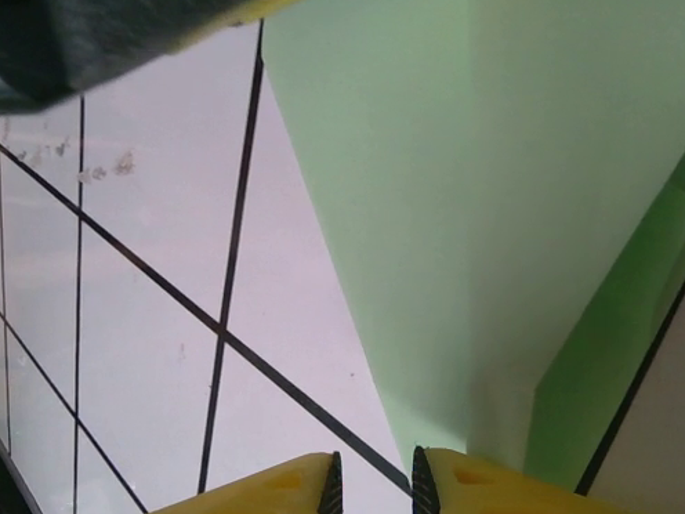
Looking at this photo, is the point at (265,152) farther from the camera than the point at (455,167)?
yes
Say how far the point at (100,242) is from the point at (265,152). Report lengths in cm.
10.6 centimetres
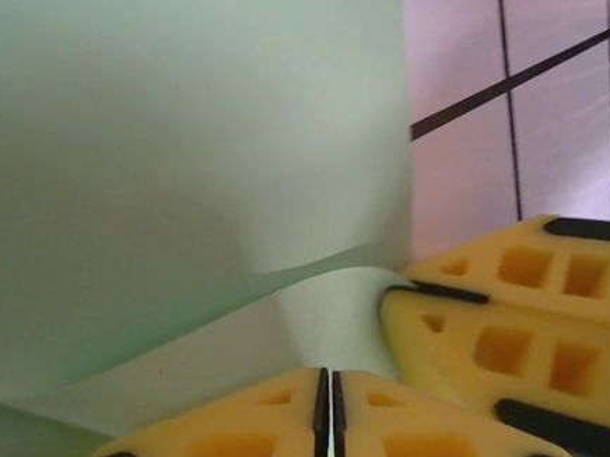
Looking at this photo, is the point at (502,74) farther from the camera than the point at (125,151)?
yes
Say how far the point at (265,78) is from the point at (46,371). Report lengths in cm.
5.8 centimetres
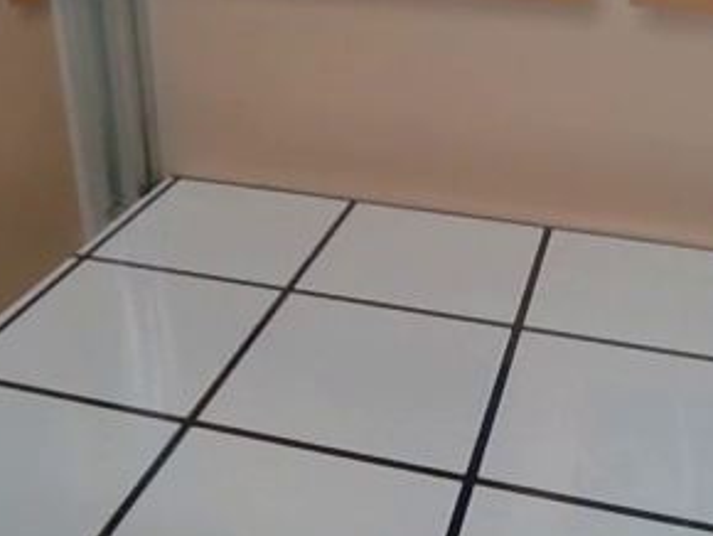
Looking at this photo, is the point at (328,104) farther from the camera than the point at (178,367)?
yes
Say how far the point at (328,104) is from the point at (512,276). Report lengths in cm.
15.0 centimetres
